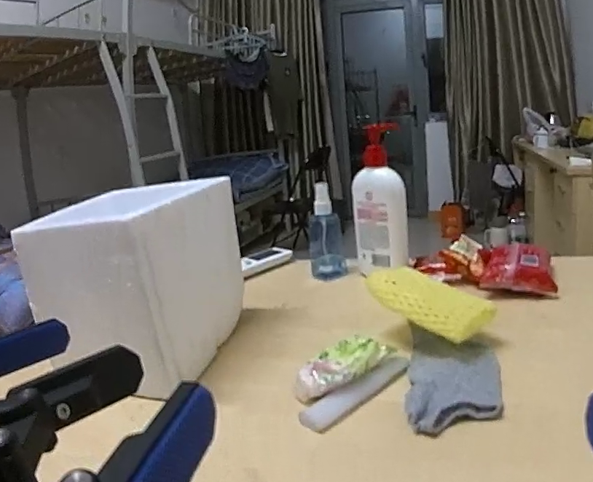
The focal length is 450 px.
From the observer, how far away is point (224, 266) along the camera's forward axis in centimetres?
45.5

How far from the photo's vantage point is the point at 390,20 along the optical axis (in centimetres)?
356.2

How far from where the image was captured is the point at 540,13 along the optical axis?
2.914 metres

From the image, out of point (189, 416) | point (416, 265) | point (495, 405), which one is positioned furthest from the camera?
point (416, 265)

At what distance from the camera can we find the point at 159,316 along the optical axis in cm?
34.2

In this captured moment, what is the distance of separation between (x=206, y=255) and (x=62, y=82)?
2.725 metres

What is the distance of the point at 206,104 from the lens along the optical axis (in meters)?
4.149

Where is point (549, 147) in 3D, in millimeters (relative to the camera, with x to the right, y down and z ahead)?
(1463, -576, 2286)

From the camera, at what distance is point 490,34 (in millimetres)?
3136

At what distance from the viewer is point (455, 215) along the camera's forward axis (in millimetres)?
3155

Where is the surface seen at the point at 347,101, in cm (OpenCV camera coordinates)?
(42.0, -125.6, 387.7)

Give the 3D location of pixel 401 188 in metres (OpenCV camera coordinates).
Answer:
(0.124, -0.064, 0.524)

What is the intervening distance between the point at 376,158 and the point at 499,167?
2682mm

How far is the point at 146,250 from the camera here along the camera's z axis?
330mm

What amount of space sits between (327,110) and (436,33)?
3.864ft

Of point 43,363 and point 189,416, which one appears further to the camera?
point 43,363

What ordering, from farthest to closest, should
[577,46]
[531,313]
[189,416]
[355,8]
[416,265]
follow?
[355,8]
[577,46]
[416,265]
[531,313]
[189,416]

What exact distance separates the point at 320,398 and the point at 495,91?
11.692 ft

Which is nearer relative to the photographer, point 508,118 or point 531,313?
point 531,313

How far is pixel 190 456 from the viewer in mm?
97

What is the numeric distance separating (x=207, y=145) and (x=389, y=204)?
12.969 feet

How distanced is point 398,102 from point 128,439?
155.96 inches

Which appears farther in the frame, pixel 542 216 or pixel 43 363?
pixel 542 216
